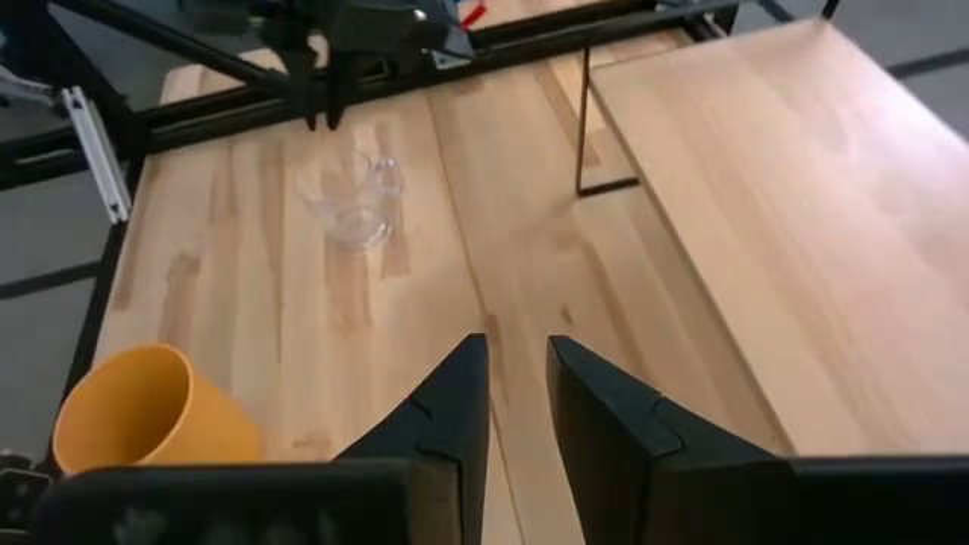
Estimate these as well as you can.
Is the cup at pixel x=146, y=415 beyond where the jaws end up after a 30 cm advance along their pointing direction?
A: Yes
B: No
B
Do you need to move left to be aligned with the cup at pixel x=146, y=415?
A: No
B: Yes
B
